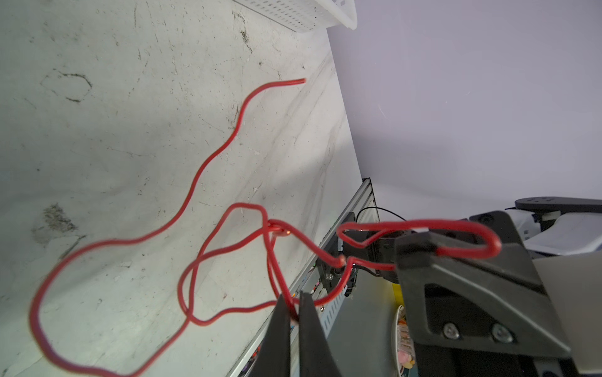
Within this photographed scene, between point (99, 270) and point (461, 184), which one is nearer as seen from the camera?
point (99, 270)

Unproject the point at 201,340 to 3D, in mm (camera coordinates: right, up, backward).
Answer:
(-86, -133, -195)

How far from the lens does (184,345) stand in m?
0.18

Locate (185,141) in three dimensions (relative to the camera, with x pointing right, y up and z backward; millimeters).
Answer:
(-107, 40, -206)

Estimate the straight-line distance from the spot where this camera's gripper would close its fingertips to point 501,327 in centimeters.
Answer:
10.0

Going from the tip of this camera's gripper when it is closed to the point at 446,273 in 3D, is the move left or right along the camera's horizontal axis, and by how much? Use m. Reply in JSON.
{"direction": "right", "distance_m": 0.062}

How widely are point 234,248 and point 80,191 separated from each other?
13.5cm

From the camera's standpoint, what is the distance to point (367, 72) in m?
0.61

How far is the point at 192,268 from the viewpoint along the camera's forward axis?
0.20 metres

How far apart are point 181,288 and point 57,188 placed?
0.11 m

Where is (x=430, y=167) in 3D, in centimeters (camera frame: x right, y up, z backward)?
(38.6, 4.7, -60.3)

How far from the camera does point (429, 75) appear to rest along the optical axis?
1.761 feet

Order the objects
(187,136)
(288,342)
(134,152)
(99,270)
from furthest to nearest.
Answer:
(187,136), (134,152), (99,270), (288,342)

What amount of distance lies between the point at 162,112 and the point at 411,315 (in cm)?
23.7

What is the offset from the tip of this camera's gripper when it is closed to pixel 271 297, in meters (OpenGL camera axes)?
(-0.030, -0.084, -0.179)

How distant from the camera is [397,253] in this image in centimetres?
9.5

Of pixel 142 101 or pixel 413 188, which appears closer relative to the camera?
pixel 142 101

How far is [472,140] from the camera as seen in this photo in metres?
0.54

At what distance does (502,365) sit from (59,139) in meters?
0.29

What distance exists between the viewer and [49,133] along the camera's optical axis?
13.4cm

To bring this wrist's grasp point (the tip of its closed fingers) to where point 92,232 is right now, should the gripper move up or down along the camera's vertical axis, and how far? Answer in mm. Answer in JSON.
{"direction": "up", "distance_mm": 21}

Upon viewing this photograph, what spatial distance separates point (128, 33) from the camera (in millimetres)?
177

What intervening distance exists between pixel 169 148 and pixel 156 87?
0.05 m

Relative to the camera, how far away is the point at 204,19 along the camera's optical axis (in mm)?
242

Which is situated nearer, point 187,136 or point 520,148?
point 187,136

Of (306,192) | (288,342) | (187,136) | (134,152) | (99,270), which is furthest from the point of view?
(306,192)

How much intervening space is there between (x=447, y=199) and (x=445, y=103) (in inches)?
9.82
